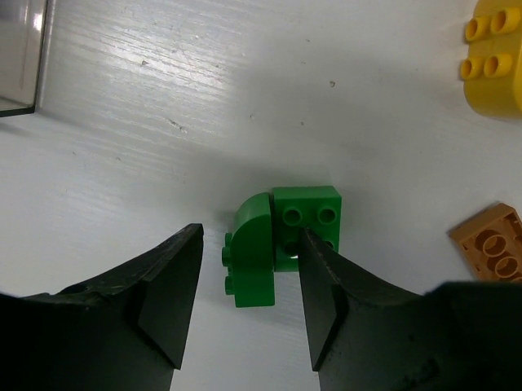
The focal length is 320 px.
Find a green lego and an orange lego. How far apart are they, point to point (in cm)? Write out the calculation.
Green lego: at (247, 252), depth: about 14.6 cm
Orange lego: at (488, 239), depth: about 16.5 cm
Difference in the image plane: about 12.4 cm
Depth difference = 16.5 - 14.6 = 1.9 cm
Distance = sqrt(difference in the image plane^2 + depth difference^2) = sqrt(12.4^2 + 1.9^2) = 12.5 cm
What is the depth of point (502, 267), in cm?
17.4
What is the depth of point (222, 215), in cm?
17.0
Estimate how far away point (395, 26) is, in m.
0.14
